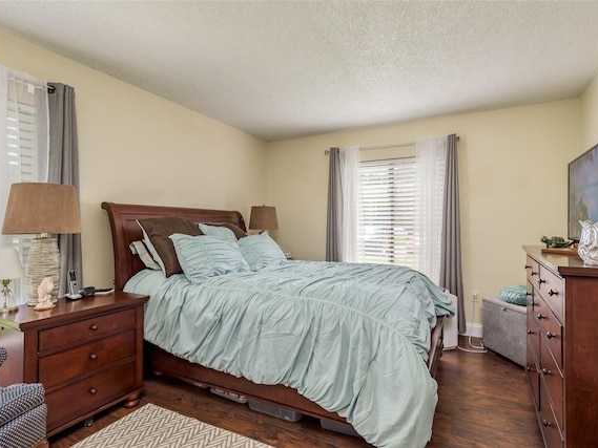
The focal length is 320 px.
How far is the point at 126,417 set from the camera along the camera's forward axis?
6.84 ft

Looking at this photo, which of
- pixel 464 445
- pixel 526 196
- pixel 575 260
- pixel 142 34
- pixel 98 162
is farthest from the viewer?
pixel 526 196

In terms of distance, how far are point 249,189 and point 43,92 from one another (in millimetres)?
2559

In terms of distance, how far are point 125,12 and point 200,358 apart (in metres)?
2.24

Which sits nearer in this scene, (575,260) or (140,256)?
(575,260)

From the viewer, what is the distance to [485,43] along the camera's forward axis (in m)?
2.24

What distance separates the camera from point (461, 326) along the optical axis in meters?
3.60

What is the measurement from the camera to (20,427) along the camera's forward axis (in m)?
1.29

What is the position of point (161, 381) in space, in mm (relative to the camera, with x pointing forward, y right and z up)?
(2584, -1092, -1255)

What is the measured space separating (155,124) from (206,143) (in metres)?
0.72

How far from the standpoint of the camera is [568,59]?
2430mm

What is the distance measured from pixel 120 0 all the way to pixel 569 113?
4051 millimetres

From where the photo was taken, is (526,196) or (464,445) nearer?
(464,445)

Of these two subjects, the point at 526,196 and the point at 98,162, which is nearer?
the point at 98,162

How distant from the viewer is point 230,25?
6.91 feet

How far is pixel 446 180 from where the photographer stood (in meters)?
3.67

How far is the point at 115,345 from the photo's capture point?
215cm

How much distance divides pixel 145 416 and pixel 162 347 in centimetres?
43

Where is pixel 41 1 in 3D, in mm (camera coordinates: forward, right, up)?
(1919, -1503, 1303)

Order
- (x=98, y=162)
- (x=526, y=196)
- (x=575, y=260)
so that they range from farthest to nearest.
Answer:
(x=526, y=196) → (x=98, y=162) → (x=575, y=260)

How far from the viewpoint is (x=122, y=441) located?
185 cm

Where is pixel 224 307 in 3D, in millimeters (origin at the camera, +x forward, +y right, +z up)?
(2154, -495, -561)

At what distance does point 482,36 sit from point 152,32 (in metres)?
2.24
